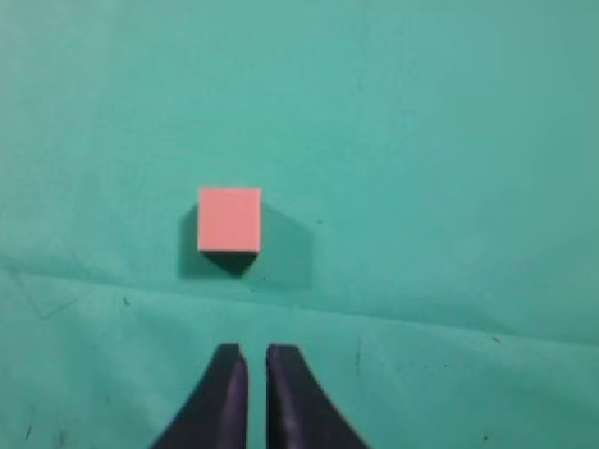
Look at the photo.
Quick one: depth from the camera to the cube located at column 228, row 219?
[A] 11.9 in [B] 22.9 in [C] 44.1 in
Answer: [A] 11.9 in
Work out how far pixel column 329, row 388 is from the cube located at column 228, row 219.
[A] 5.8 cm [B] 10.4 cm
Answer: [B] 10.4 cm
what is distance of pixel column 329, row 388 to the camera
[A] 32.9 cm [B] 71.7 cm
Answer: [A] 32.9 cm
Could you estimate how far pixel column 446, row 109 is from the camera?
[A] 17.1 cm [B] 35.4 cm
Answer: [B] 35.4 cm
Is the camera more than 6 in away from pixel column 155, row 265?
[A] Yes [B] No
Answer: [A] Yes
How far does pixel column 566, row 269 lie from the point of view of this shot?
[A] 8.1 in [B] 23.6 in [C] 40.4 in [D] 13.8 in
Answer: [D] 13.8 in
